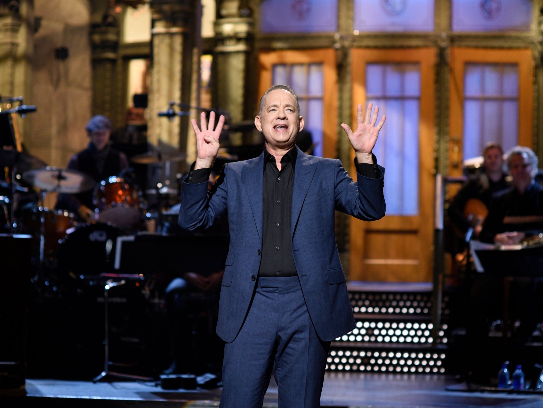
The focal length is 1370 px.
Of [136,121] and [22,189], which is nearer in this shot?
[22,189]

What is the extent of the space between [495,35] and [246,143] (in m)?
3.29

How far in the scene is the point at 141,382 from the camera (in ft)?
33.3

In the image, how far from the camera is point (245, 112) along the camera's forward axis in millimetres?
16877

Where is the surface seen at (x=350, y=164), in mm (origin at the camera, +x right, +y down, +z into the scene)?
(967, -483, 16698)

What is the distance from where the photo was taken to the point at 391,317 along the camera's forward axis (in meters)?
12.6

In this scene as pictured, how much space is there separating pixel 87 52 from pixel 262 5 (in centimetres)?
236

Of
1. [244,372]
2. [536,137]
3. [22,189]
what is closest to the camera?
[244,372]

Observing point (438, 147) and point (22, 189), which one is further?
point (438, 147)

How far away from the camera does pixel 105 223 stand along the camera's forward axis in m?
11.8

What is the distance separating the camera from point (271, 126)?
5047mm

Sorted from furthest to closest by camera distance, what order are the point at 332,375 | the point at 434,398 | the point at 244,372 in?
the point at 332,375, the point at 434,398, the point at 244,372

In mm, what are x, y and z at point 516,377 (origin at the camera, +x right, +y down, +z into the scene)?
(1736, 1229, 9725)

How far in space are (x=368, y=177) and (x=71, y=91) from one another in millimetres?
12986

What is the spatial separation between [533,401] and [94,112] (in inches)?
388

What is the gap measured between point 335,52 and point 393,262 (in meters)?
2.70

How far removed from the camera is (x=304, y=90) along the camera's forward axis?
17029mm

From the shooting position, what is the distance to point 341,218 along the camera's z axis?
53.9 ft

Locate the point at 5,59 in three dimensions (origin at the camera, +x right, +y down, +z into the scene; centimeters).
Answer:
(-324, -176, 1674)

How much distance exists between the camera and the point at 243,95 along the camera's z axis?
55.0ft

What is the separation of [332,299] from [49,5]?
509 inches

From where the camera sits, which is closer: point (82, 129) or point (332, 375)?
point (332, 375)

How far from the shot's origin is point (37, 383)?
31.9 ft
